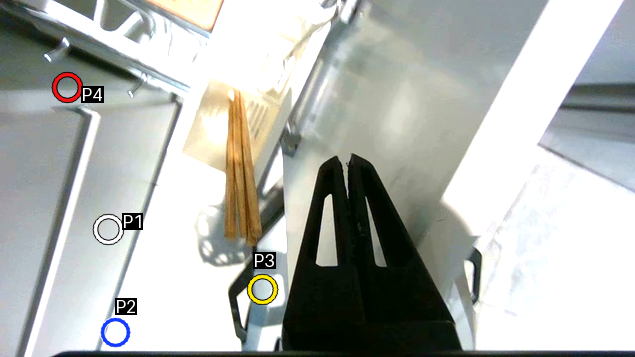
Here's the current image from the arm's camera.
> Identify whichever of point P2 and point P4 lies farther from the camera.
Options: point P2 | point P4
point P2
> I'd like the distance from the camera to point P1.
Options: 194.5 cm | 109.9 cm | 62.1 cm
62.1 cm
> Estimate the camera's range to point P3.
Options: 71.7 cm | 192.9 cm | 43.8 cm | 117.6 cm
71.7 cm
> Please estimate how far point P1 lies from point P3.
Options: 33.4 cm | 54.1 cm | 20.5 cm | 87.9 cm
33.4 cm
